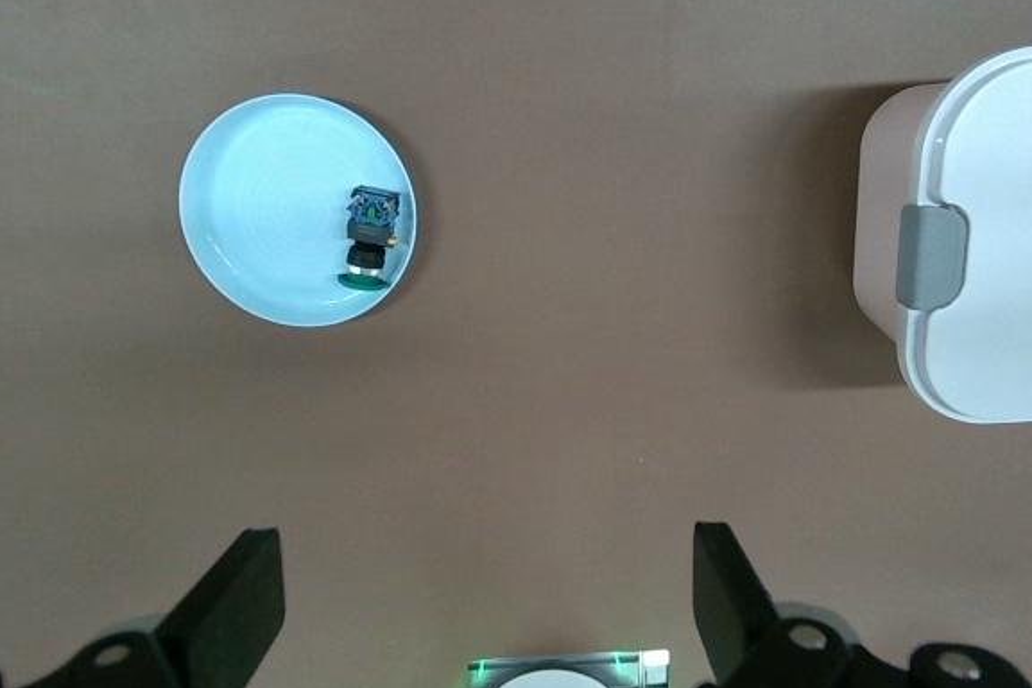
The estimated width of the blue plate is 184 millimeters.
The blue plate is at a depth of 548 millimeters.
